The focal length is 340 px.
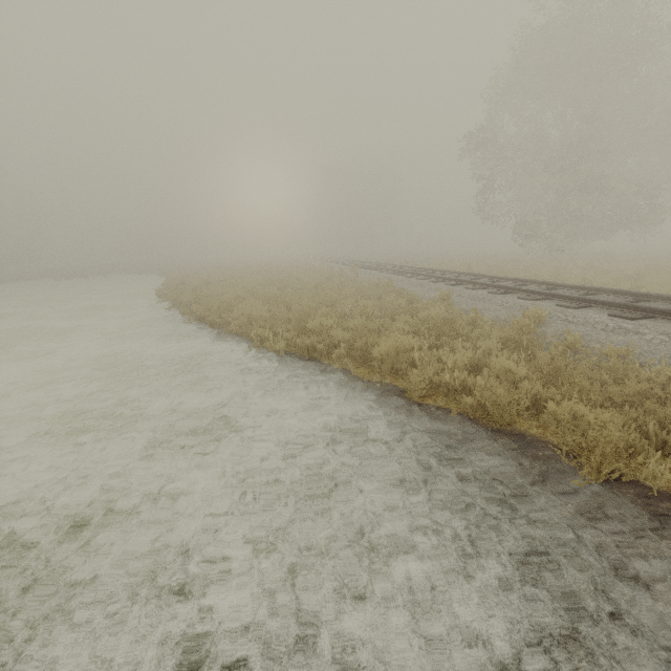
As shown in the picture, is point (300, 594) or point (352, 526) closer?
point (300, 594)

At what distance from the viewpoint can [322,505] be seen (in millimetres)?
3408

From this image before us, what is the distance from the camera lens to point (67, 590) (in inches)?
110

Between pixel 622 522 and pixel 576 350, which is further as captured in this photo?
pixel 576 350

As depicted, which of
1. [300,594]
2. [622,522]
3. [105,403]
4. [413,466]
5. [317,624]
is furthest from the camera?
[105,403]

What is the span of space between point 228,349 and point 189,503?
205 inches

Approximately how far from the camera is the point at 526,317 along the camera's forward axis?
6.74 meters

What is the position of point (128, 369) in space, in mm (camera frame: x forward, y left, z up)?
(7844, 4841, -797)

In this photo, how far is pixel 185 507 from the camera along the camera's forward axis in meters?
3.56

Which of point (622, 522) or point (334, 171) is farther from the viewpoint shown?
point (334, 171)

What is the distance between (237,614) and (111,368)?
7321 mm

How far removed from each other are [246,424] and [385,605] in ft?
10.4

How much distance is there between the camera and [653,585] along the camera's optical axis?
2.39 metres

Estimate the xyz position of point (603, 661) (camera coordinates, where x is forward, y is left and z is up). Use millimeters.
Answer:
(2025, -1617, -1965)

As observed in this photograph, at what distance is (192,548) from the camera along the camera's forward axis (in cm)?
307

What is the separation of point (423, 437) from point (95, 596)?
353cm

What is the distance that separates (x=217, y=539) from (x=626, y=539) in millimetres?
3509

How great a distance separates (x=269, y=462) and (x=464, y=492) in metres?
2.24

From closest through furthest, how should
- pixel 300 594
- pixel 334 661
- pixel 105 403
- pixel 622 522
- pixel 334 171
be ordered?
pixel 334 661 < pixel 300 594 < pixel 622 522 < pixel 105 403 < pixel 334 171

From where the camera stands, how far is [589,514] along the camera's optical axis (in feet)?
9.79

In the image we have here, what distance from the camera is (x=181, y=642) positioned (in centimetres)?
235

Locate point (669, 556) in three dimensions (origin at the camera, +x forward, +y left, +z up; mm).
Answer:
(2578, -2566, -1696)
